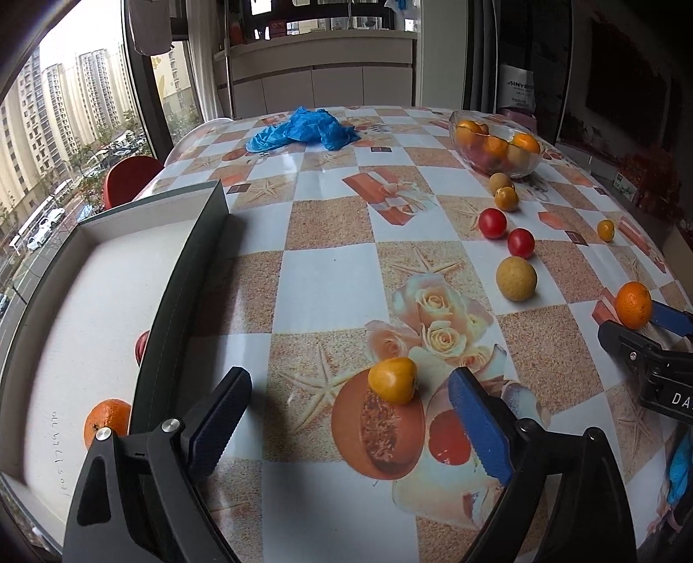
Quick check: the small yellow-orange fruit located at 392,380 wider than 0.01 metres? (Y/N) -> Y
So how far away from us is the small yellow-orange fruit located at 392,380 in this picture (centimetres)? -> 10 centimetres
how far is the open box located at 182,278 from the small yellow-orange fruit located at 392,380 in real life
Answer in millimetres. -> 126 millimetres
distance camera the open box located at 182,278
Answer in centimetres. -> 13 centimetres
